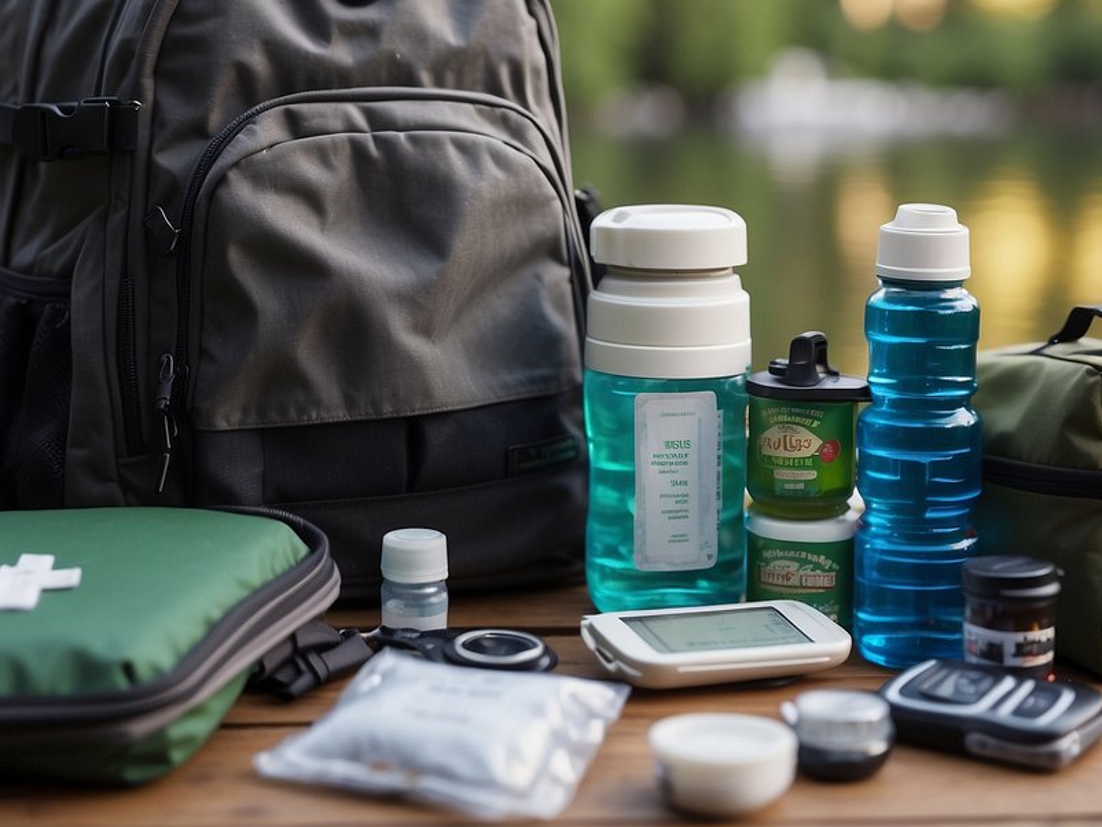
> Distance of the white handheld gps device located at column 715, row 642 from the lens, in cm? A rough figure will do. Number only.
121
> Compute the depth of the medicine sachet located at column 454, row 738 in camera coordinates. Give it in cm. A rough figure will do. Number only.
109
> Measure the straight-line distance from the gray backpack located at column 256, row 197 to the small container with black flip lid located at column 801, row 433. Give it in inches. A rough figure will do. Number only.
12
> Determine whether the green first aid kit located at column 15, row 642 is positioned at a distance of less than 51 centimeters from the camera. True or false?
False.
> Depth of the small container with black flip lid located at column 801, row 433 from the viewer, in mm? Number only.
1241
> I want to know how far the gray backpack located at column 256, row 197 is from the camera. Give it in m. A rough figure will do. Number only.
1.28
